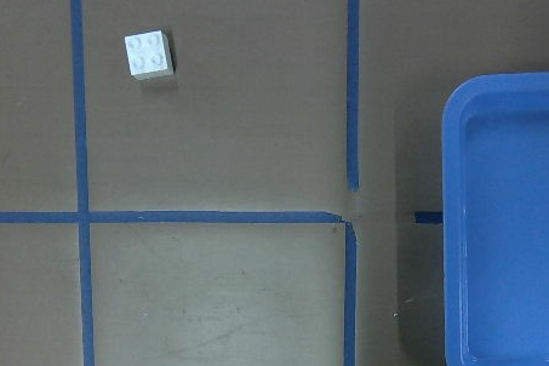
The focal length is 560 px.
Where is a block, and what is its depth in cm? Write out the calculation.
Position in the image: (148, 50)
Edge pixels: (145, 33), (152, 76)
Size in the image = √((152 - 145)² + (76 - 33)²) = 44 px
Actual size ≈ 3.6 cm
Distance from the camera = focal length × actual size / size in the image = 560 × 3.6 / 44 = 45.8 cm
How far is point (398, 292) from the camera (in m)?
0.50
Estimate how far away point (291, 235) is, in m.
0.50
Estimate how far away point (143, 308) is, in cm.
51.4
